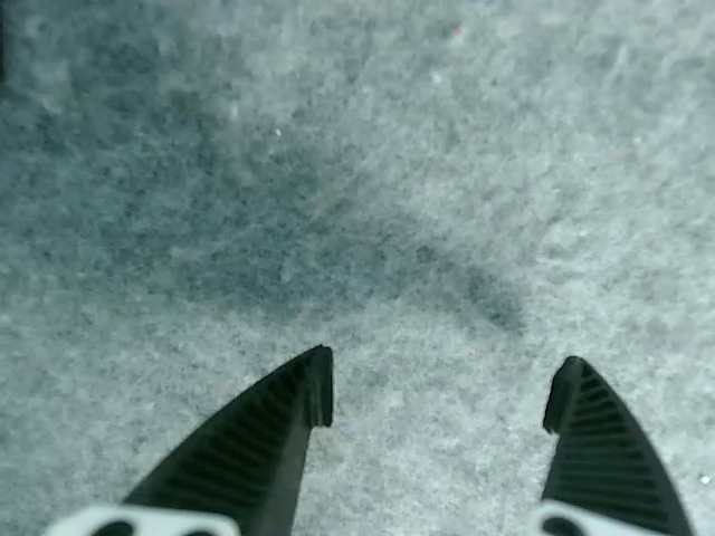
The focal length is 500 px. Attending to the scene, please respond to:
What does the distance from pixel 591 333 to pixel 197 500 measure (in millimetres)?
104

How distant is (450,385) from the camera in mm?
138

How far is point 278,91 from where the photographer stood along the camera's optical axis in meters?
0.12

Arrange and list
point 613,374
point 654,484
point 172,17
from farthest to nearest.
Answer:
point 613,374 > point 172,17 > point 654,484

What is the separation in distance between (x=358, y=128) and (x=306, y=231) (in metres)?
0.03

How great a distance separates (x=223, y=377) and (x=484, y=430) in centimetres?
7.4

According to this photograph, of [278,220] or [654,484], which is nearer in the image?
[654,484]

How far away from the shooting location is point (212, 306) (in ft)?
0.44

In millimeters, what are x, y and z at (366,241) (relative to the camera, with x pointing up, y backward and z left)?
(7, -129, 1)

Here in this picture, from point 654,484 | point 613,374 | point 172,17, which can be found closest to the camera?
point 654,484

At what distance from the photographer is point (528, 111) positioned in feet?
0.40

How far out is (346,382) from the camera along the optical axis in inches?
5.46

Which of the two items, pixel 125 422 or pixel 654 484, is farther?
pixel 125 422

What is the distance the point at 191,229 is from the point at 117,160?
24mm

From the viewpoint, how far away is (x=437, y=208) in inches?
4.98

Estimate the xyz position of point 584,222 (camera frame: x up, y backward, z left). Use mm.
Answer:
(12, -127, -54)

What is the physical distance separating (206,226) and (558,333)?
0.316 feet

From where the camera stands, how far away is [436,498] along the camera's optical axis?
14.7 centimetres

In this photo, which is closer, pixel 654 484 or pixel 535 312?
pixel 654 484

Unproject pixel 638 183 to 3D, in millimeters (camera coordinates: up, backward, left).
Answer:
(21, -124, -66)

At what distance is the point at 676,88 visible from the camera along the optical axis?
120 millimetres

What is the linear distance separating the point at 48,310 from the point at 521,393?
12.9cm

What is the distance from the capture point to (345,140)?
4.84 inches
